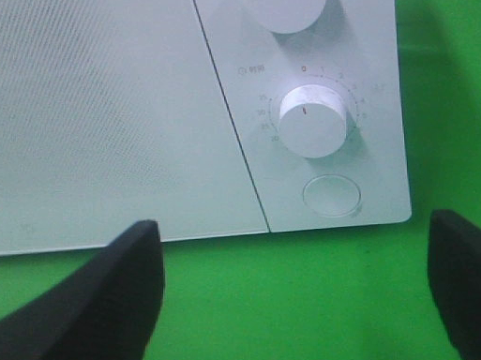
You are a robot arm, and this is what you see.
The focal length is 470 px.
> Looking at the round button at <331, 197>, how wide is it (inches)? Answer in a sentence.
The round button at <331, 197> measures 1.4 in across.
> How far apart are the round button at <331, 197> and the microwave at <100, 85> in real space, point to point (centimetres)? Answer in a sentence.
distance from the round button at <331, 197> to the microwave at <100, 85> is roughly 14.7 cm
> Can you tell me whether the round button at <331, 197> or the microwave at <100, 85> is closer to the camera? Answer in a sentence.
Looking at the round button at <331, 197> and the microwave at <100, 85>, what sits nearer the lens is the microwave.
